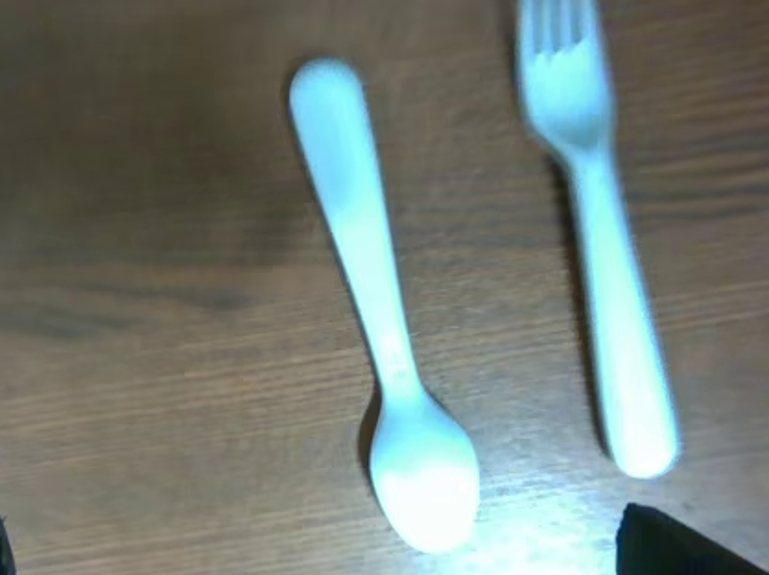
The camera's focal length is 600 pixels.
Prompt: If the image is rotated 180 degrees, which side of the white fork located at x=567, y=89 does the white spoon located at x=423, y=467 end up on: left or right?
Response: Right

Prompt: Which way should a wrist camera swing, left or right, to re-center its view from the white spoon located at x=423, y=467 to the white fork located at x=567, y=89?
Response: Right

